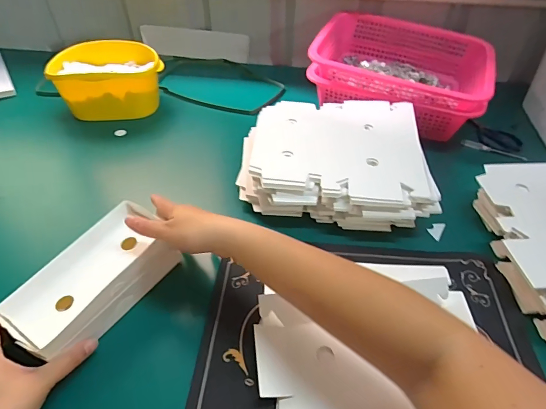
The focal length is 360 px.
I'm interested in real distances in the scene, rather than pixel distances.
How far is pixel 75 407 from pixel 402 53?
0.923m

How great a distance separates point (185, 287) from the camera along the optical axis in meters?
0.506

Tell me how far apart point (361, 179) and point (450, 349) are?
295mm

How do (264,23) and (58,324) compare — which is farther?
(264,23)

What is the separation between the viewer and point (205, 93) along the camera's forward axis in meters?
0.853

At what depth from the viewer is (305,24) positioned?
2.947 feet

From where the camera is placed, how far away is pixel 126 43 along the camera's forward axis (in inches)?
31.00

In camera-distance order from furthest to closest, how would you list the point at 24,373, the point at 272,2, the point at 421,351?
1. the point at 272,2
2. the point at 24,373
3. the point at 421,351

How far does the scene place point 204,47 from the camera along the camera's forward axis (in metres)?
0.961

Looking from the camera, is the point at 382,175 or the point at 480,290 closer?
the point at 480,290

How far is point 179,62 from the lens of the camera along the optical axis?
95.1 centimetres

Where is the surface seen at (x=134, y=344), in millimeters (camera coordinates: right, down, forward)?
(-171, 172, 443)

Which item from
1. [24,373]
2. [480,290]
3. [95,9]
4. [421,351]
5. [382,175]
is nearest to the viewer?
[421,351]

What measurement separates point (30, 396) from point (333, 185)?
42.0 centimetres

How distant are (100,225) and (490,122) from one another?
93.0cm

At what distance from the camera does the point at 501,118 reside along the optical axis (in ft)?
2.856

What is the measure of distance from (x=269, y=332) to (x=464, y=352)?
0.209 meters

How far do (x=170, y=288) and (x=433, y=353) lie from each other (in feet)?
1.146

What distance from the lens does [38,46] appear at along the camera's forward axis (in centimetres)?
101.4

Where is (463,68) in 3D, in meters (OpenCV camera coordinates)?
(0.418, -0.300, 0.780)

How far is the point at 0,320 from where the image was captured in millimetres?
379

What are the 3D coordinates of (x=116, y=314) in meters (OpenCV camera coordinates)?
(-0.187, 0.132, 0.431)

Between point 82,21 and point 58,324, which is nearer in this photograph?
point 58,324
